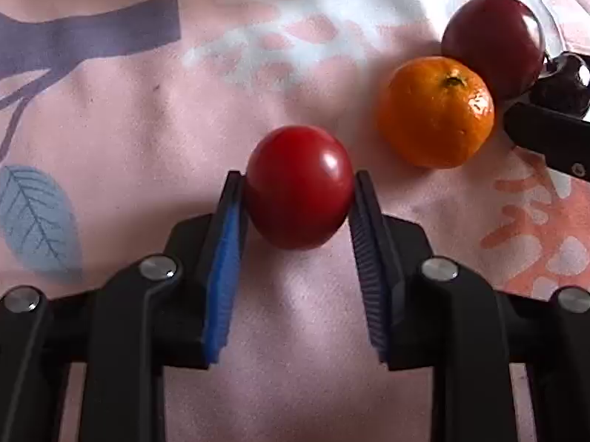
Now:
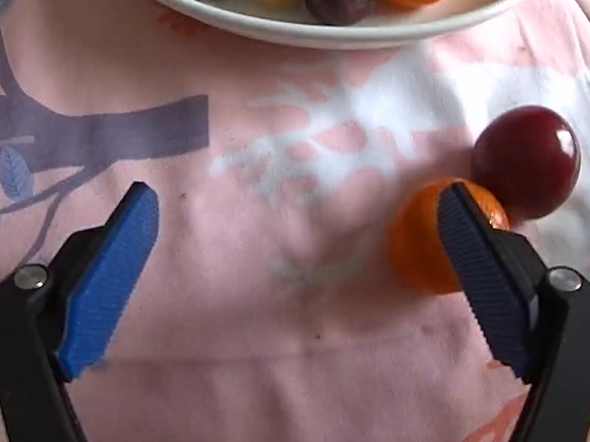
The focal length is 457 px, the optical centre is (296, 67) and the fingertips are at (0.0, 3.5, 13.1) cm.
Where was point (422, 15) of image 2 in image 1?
out of view
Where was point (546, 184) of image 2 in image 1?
[516, 62]
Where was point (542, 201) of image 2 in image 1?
[514, 77]
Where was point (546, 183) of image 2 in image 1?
[516, 60]
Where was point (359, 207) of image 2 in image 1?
[335, 92]
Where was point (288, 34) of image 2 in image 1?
out of view
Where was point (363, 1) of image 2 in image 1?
out of view
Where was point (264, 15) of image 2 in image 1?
out of view
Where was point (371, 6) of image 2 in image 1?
out of view
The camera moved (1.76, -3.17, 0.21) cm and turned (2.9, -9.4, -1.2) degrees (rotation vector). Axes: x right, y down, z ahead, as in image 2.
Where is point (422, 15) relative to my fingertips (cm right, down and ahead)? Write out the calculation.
Match in image 1: out of view, so can't triangulate
Depth by eye ≈ 19.7 cm
Right of the camera ≈ 5.6 cm
Down from the camera ≈ -2.3 cm
From the fingertips = (right, down, depth) - fingertips = (5.6, -2.3, 19.7) - (0.0, 3.5, 13.1) = (5.6, -5.8, 6.6) cm
Between the fingers? no
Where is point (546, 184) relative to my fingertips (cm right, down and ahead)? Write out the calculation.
Match in image 1: (516, 62)
Lens distortion: too large to triangulate
Depth by eye ≈ 13.0 cm
Right of the camera ≈ 8.2 cm
Down from the camera ≈ 3.9 cm
From the fingertips = (right, down, depth) - fingertips = (8.2, 3.9, 13.0) - (0.0, 3.5, 13.1) = (8.2, 0.4, -0.1) cm
Between the fingers? no
